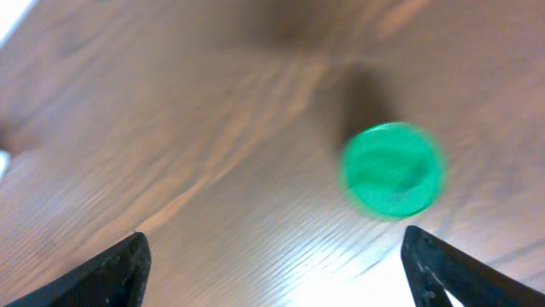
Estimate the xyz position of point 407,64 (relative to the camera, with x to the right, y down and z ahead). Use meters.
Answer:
(0.130, -0.083, 0.260)

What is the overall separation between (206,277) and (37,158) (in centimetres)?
29.3

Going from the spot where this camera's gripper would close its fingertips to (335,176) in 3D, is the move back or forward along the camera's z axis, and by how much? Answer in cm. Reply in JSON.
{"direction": "forward", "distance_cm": 18.5}

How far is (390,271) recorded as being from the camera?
0.268 meters

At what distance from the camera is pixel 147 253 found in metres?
0.094

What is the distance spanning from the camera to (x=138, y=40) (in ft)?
1.099

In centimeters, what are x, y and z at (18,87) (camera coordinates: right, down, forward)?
(-35.6, -9.2, 38.7)

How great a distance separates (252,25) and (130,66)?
161 mm

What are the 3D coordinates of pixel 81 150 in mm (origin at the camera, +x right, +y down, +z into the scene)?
(-249, -2, 362)

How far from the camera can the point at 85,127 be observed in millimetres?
359

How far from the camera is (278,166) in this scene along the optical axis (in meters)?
0.295

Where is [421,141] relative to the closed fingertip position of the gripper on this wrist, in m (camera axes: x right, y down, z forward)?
(0.103, -0.042, 0.092)

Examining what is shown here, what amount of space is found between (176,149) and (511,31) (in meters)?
0.346

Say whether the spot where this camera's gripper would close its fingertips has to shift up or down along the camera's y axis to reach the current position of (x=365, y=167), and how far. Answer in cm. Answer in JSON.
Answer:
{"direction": "up", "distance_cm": 2.4}

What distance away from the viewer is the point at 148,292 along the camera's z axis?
341mm

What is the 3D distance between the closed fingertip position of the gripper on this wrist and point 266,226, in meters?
0.210

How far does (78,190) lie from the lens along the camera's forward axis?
0.365m

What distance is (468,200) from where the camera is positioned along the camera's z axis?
0.249m

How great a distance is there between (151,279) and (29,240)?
0.204 meters

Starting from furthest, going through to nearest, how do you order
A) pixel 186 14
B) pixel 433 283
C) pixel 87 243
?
1. pixel 87 243
2. pixel 186 14
3. pixel 433 283

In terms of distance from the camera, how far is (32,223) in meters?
0.387

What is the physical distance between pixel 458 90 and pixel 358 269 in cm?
19.3

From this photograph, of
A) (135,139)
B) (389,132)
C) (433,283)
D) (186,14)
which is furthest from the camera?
(135,139)

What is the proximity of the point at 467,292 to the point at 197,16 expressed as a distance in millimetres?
338

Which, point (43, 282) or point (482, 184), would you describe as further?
point (43, 282)

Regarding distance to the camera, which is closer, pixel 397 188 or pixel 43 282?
pixel 397 188

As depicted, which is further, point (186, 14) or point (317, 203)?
point (186, 14)
